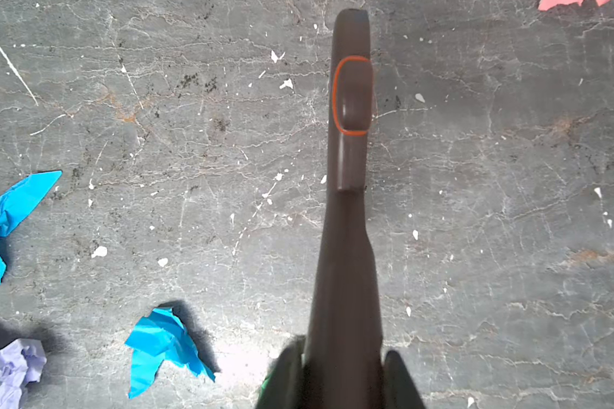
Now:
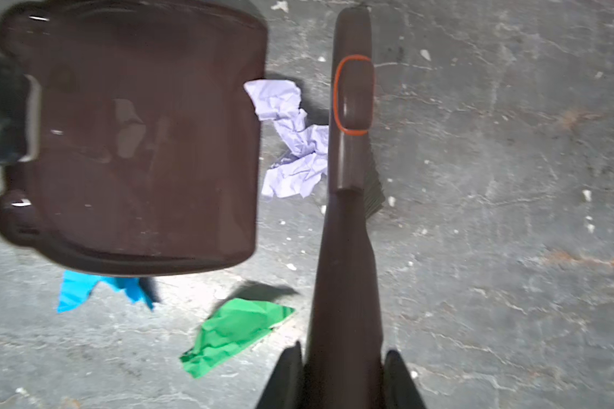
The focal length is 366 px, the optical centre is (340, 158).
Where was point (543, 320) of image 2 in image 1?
[585, 322]
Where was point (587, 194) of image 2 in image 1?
[597, 191]
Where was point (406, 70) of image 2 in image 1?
[405, 114]
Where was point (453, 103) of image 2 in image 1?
[454, 134]
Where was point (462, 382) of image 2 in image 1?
[520, 400]
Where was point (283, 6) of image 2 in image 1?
[289, 84]
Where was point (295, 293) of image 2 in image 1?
hidden
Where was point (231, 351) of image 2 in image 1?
hidden
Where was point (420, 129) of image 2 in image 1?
[428, 164]
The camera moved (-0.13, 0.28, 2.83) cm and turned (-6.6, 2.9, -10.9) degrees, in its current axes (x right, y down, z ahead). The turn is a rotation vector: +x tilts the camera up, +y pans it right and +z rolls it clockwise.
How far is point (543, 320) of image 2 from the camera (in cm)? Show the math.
Same point in image 1: (585, 322)
Lens distortion: small, but non-square pixels can throw off triangulation
Depth ≈ 28.1 cm
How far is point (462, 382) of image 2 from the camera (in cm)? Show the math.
Same point in image 1: (520, 400)
Lens distortion: small, but non-square pixels can throw off triangulation
Depth ≈ 28.0 cm
